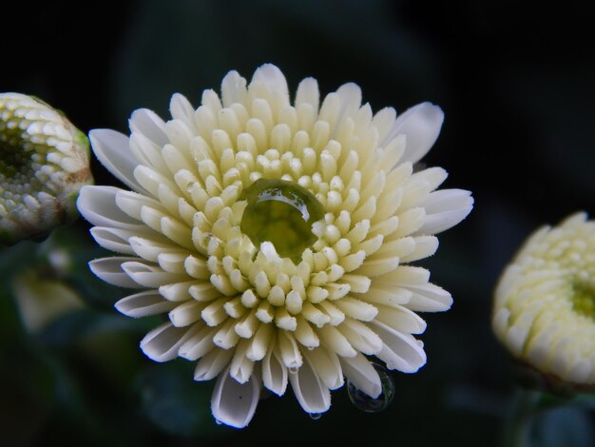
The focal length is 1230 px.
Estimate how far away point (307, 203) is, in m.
0.11
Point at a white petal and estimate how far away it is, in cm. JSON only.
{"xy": [150, 274], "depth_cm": 10.6}
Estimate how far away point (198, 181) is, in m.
0.11
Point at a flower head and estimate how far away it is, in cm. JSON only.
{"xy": [275, 236], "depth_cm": 11.0}
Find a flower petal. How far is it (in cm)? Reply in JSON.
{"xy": [235, 400], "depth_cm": 10.6}
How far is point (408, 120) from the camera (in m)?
0.12
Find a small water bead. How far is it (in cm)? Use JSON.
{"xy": [280, 216], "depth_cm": 11.0}
